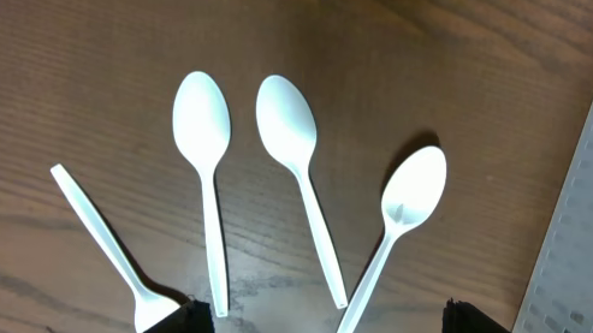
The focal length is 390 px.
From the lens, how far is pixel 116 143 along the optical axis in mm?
269

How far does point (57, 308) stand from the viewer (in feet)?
0.915

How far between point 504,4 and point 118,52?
0.851ft

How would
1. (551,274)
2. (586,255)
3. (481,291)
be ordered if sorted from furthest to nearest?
1. (481,291)
2. (551,274)
3. (586,255)

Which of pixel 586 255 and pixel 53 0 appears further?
pixel 53 0

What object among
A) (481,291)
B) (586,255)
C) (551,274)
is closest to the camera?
(586,255)

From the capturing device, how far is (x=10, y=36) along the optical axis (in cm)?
26.4

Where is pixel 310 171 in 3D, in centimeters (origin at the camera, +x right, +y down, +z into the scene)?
(1.0, 0.3, 27.0)

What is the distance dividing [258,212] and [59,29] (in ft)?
0.567

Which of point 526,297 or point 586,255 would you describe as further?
point 526,297

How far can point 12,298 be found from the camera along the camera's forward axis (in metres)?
0.279

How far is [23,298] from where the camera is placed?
0.279 m

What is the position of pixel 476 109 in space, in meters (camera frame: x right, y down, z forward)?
(0.126, -0.040, 0.266)

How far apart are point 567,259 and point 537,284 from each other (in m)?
0.033

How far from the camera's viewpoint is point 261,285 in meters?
0.277

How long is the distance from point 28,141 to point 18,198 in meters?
0.040

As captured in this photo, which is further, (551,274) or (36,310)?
(36,310)

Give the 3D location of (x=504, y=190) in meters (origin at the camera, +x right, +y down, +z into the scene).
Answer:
(0.150, 0.017, 0.271)

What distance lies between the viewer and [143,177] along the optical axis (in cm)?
27.1

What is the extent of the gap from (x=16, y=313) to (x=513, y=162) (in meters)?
0.366

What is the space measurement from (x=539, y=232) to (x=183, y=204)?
25.7 cm

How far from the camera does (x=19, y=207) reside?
273mm

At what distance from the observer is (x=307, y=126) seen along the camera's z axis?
264 mm
